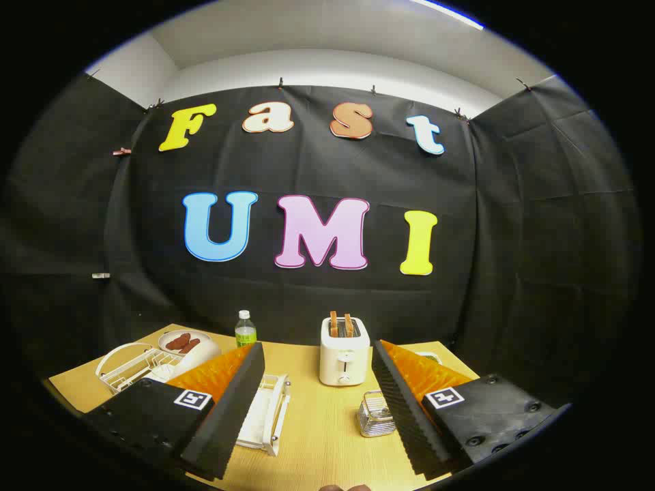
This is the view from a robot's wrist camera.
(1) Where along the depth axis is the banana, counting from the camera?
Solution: I don't see any banana in this image.
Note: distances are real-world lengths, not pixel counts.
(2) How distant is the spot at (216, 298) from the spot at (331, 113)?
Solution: Roughly 104.4 centimeters.
